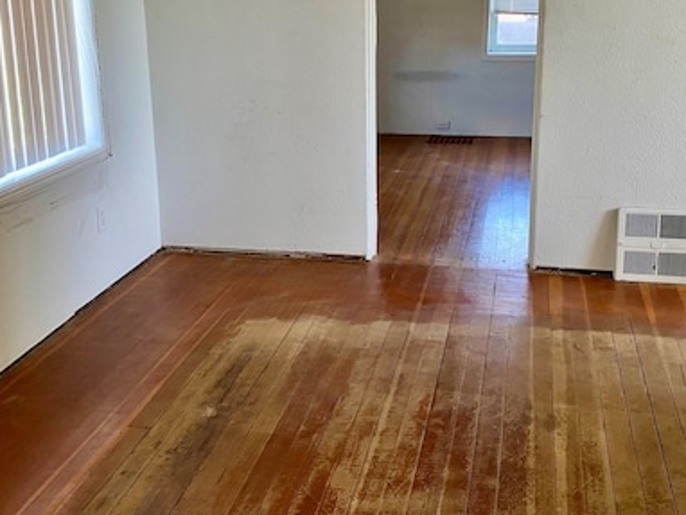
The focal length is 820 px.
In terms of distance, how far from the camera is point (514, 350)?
3.14 meters

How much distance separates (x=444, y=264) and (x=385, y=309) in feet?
2.09

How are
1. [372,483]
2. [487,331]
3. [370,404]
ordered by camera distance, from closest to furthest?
1. [372,483]
2. [370,404]
3. [487,331]

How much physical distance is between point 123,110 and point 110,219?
509 mm

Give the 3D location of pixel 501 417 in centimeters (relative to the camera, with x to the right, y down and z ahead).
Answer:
(51, 51, 268)

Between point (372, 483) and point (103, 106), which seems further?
point (103, 106)

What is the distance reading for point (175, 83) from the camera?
13.1 feet

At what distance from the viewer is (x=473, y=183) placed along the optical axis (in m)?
5.59

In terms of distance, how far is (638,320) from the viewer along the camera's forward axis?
11.1ft

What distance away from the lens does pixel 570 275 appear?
3.89 m

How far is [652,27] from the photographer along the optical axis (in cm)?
347

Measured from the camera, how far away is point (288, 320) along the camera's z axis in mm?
3453

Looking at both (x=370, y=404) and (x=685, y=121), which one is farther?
(x=685, y=121)

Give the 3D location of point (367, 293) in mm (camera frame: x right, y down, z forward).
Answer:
(110, 160, 3735)

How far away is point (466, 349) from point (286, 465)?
1.00 metres

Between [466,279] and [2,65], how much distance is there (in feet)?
7.20

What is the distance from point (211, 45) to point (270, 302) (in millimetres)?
1278

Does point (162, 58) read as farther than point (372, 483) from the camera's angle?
Yes

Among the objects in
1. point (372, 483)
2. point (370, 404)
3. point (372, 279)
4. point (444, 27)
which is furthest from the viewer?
point (444, 27)

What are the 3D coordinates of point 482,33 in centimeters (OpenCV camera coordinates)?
(119, -192, 689)

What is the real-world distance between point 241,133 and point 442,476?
2.20 metres

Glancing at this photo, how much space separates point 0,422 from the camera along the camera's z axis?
2693mm

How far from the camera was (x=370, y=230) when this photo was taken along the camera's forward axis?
4.13 metres
